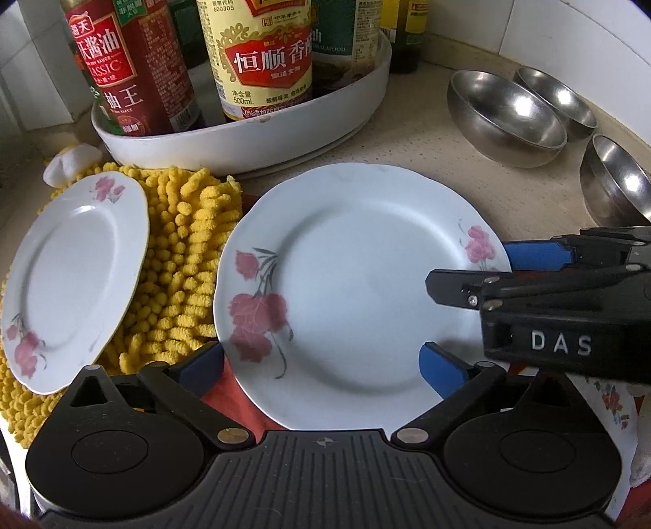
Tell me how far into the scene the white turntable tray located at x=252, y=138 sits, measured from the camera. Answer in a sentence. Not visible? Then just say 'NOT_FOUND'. It's 0.180 meters away.
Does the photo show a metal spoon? no
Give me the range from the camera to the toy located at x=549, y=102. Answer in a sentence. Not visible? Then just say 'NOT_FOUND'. NOT_FOUND
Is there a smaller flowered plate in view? yes
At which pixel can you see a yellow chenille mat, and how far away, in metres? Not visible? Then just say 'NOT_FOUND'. x=187, y=264, 0.175 meters
